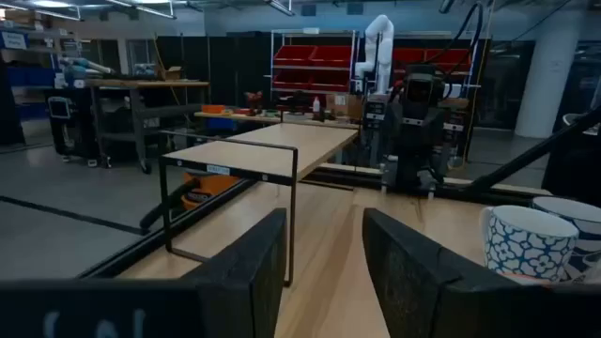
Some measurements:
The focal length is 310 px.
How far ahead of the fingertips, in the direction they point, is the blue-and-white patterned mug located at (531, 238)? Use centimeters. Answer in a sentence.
In the gripper's forward direction, the gap from the tips to the blue-and-white patterned mug located at (531, 238) measures 19.0 centimeters.
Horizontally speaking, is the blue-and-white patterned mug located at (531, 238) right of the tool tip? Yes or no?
yes
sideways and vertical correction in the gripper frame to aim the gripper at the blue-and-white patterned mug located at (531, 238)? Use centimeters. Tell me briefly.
Go 24.0 centimeters to the right and 12.5 centimeters down.
